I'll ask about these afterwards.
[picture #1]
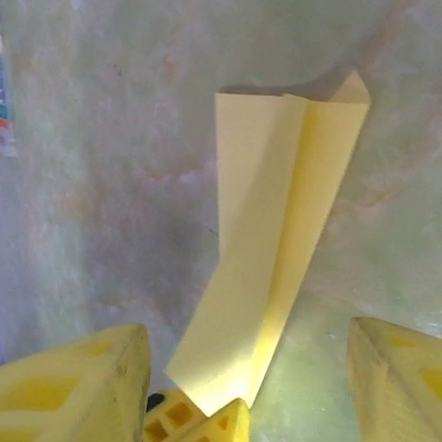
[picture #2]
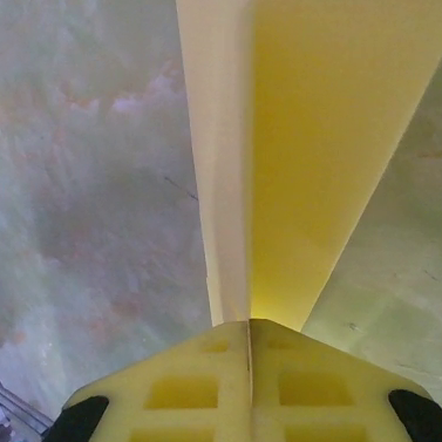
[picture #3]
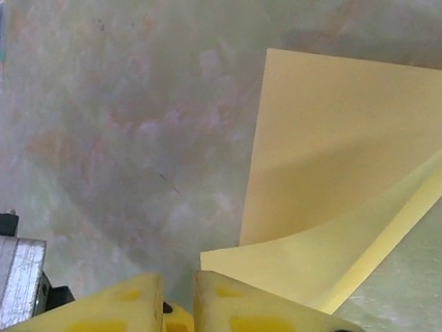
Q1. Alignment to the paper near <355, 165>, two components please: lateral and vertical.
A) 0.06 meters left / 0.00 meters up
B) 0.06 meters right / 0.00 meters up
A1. B

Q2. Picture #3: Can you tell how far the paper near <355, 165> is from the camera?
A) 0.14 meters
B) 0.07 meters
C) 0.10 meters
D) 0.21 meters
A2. A

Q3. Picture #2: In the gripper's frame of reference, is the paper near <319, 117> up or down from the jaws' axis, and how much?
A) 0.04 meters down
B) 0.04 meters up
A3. B

